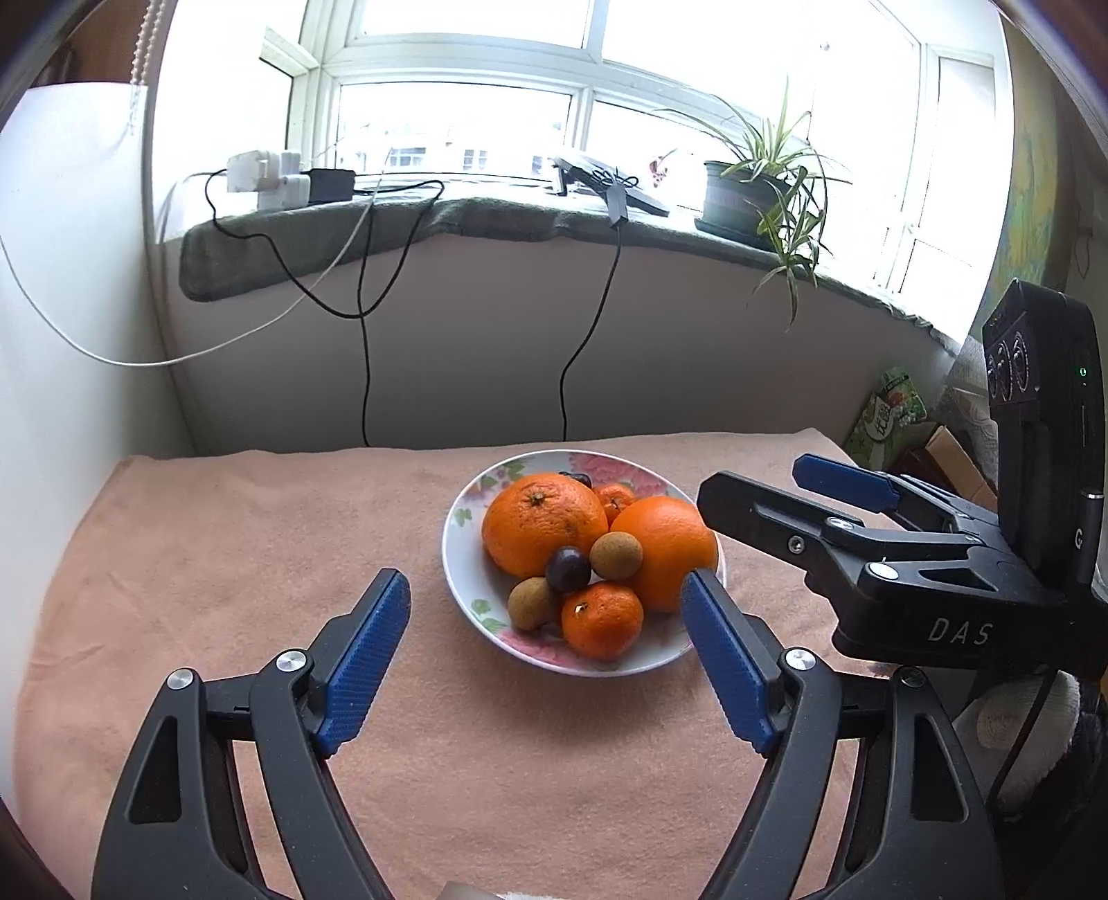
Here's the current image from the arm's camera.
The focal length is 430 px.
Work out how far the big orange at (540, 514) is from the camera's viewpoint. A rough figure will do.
About 230 millimetres

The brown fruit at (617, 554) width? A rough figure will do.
About 27 millimetres

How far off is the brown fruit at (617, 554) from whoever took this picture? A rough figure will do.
About 202 millimetres

